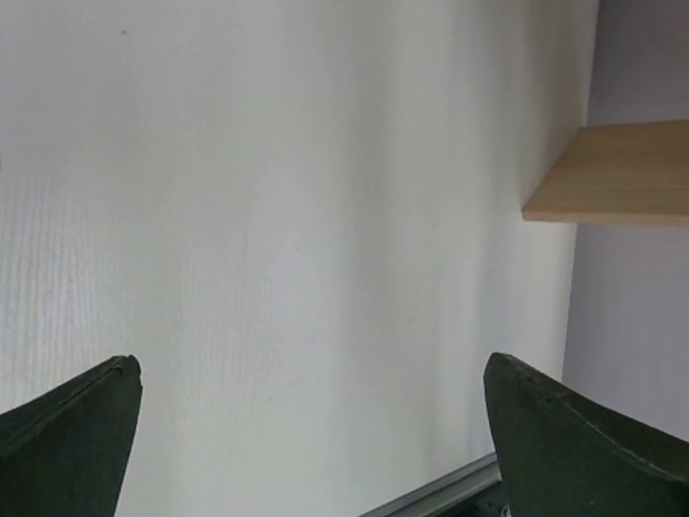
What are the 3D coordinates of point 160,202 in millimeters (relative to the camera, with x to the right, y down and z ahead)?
(-108, -33, 351)

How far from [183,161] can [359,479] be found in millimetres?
321

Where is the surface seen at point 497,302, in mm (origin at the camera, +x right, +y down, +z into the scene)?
(172, 51, 694)

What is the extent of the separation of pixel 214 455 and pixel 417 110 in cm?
33.4

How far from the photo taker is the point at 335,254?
47.3 centimetres

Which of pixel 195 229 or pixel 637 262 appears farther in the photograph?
pixel 637 262

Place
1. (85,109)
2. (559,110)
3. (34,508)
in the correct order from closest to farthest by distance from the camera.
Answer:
1. (34,508)
2. (85,109)
3. (559,110)

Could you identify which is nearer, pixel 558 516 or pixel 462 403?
pixel 558 516

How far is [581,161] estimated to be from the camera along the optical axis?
752 mm

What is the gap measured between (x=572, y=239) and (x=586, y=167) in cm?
13.5

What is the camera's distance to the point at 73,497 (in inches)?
4.10

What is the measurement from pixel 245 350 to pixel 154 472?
99 millimetres

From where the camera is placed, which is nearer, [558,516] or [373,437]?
[558,516]

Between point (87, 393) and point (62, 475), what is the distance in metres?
0.02

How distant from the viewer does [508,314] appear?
0.72 meters

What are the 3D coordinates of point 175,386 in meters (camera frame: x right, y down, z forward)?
(-0.105, 0.080, 0.368)

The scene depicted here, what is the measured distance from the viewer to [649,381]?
33.04 inches

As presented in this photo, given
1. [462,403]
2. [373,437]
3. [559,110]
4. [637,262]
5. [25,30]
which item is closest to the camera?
[25,30]

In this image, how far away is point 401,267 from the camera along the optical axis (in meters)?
0.54

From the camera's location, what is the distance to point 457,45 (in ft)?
1.91

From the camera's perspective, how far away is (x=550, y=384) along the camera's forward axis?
119 millimetres

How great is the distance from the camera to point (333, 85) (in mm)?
456

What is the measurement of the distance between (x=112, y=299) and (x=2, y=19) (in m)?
0.15
